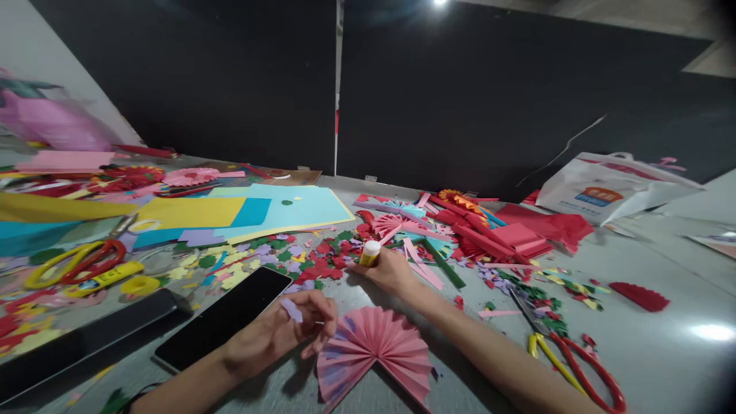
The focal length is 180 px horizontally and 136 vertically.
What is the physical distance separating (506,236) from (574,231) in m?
0.28

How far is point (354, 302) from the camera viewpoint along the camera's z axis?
317 millimetres

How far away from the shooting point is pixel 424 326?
0.998 ft

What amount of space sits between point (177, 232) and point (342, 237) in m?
0.36

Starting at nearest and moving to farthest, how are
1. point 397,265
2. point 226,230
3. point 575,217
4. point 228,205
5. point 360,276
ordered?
point 397,265 → point 360,276 → point 226,230 → point 228,205 → point 575,217

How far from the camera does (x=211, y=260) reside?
35.4cm

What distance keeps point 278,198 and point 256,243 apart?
0.20m

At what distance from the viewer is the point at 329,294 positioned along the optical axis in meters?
0.33

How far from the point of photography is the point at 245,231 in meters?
0.42

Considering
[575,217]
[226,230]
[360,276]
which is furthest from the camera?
[575,217]

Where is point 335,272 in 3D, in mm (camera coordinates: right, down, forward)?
(-70, 176, 362)

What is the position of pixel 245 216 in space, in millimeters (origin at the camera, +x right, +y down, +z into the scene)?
(-321, 36, 461)

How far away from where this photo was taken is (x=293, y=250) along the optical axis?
15.68 inches

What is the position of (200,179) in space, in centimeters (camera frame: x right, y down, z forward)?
(-55.6, -11.7, 59.0)

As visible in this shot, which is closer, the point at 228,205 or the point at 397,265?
the point at 397,265

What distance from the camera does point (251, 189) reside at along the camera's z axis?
0.58m

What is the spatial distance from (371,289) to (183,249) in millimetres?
395

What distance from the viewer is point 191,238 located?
38.7cm

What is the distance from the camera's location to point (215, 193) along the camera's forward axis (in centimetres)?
53.8

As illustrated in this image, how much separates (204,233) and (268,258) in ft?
0.58

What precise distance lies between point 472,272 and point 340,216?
0.38 metres

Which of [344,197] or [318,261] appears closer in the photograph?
[318,261]

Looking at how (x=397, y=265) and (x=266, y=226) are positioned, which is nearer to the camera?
(x=397, y=265)
